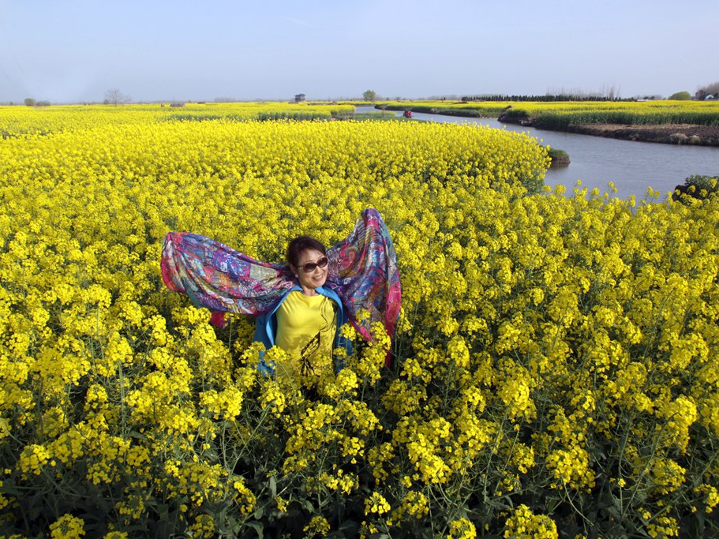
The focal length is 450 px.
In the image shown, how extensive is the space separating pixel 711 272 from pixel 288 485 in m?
5.11

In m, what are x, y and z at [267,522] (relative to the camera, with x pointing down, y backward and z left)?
(1.56, -2.76, 0.57)

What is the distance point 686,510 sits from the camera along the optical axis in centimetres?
296

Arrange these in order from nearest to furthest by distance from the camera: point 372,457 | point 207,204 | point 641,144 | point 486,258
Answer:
point 372,457, point 486,258, point 207,204, point 641,144

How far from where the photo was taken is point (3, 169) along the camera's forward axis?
1063 centimetres

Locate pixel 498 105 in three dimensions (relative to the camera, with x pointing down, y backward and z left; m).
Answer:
(-26.75, -74.20, -22.56)

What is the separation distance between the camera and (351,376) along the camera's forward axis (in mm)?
2863

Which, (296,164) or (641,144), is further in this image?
(641,144)

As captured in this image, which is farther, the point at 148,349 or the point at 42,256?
the point at 42,256

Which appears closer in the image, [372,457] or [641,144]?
[372,457]

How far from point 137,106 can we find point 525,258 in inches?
2470

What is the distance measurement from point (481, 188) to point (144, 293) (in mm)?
8441

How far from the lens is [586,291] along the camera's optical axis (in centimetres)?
468

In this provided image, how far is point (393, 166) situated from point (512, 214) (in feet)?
17.8

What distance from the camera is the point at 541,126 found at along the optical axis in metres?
44.3

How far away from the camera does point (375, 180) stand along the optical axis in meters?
12.5

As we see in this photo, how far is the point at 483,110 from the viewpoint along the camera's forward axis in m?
64.6

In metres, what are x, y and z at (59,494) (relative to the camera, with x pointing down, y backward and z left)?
(1.30, -2.55, 1.74)

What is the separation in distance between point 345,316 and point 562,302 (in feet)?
6.45

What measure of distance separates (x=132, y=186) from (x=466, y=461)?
32.2 ft

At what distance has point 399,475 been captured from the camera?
278cm

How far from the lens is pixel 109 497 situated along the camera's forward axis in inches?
98.0

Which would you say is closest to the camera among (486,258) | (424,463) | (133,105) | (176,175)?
(424,463)
